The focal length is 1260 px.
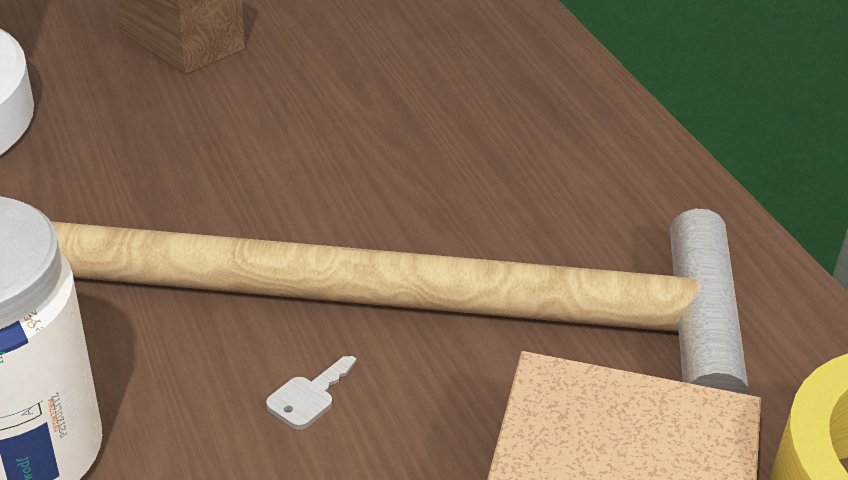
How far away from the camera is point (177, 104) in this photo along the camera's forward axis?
702 millimetres

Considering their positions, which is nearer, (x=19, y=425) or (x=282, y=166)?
(x=19, y=425)

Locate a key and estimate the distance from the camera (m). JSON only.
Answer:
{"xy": [307, 396], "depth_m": 0.531}

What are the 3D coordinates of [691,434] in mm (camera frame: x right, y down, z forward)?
(103, 75, 486)

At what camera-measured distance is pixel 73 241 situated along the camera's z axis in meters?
0.571

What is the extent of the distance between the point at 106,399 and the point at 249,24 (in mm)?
315

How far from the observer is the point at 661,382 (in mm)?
507

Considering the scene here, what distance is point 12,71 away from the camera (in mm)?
658

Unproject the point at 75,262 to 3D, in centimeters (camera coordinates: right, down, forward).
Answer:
(-15.8, 1.0, 57.1)

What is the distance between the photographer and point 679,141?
690 mm

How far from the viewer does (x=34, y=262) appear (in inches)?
17.00

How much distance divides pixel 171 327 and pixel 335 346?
0.075 m

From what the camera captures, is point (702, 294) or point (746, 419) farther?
point (702, 294)

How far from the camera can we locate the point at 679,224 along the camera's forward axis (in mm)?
600

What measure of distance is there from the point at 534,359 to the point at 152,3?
33.8 cm

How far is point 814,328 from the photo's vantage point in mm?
578

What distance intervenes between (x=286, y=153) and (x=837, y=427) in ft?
1.038

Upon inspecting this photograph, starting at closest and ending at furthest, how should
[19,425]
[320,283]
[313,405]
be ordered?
1. [19,425]
2. [313,405]
3. [320,283]
